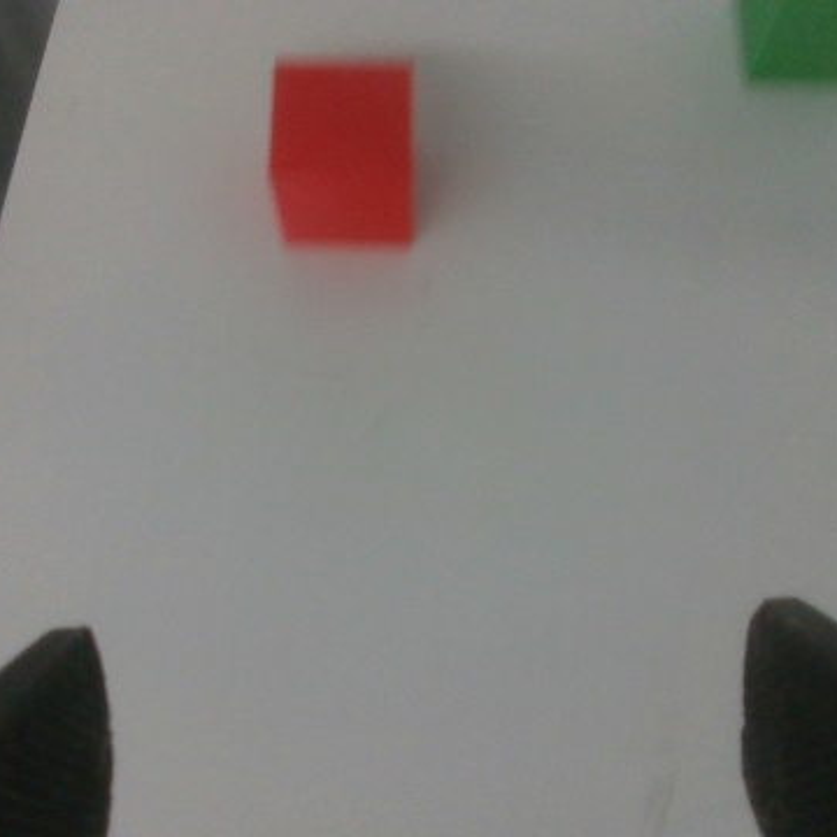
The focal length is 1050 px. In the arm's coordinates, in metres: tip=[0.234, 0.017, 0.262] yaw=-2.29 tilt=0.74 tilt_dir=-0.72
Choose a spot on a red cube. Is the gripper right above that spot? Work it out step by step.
Red cube: pixel (342, 103)
Going straight down, the gripper lands at: (438, 765)
Gap right in the image ≈ -0.021 m
Gap up in the image ≈ 0.215 m
Image right, in the arm's axes = (cos(yaw), sin(yaw)) = (cos(-2.29), sin(-2.29)) = (-0.659, -0.752)
Image up, in the arm's axes = (-sin(yaw), cos(yaw)) = (0.752, -0.659)
Move = gap right * image right + gap up * image up = -0.021 * (-0.659, -0.752) + 0.215 * (0.752, -0.659) = (0.176, -0.126) m
New position = tip + move = (0.234, 0.017) + (0.176, -0.126) = (0.410, -0.109) m
Length of the move = sqrt(0.176^2 + (-0.126)^2) = 0.216 m
Lined up (within 0.02 m)? 0.216 >= 0.02, so no
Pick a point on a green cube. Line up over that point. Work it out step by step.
Green cube: pixel (812, 38)
Going straight down, the gripper lands at: (438, 765)
Gap right in the image ≈ 0.155 m
Gap up in the image ≈ 0.255 m
Image right, in the arm's axes = (cos(yaw), sin(yaw)) = (cos(-2.29), sin(-2.29)) = (-0.659, -0.752)
Image up, in the arm's axes = (-sin(yaw), cos(yaw)) = (0.752, -0.659)
Move = gap right * image right + gap up * image up = 0.155 * (-0.659, -0.752) + 0.255 * (0.752, -0.659) = (0.090, -0.285) m
New position = tip + move = (0.234, 0.017) + (0.090, -0.285) = (0.324, -0.268) m
Length of the move = sqrt(0.090^2 + (-0.285)^2) = 0.299 m
Lined up to begin with (within 0.02 m)? 0.299 >= 0.02, so no
